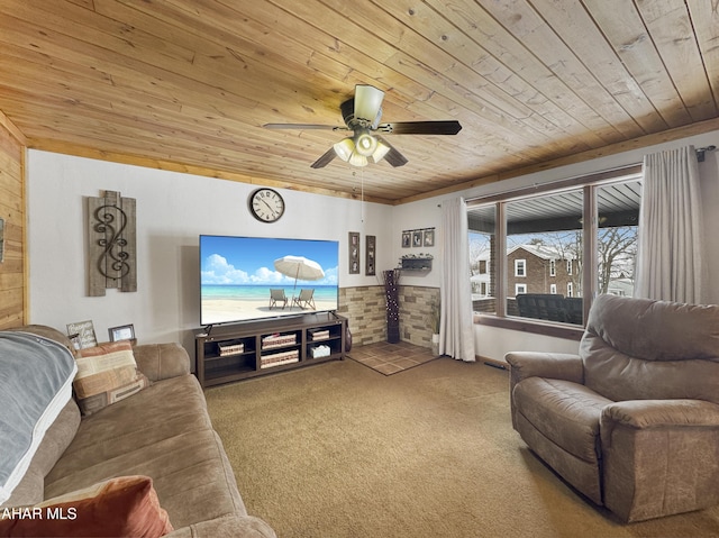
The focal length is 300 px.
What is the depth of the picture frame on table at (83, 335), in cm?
273.0
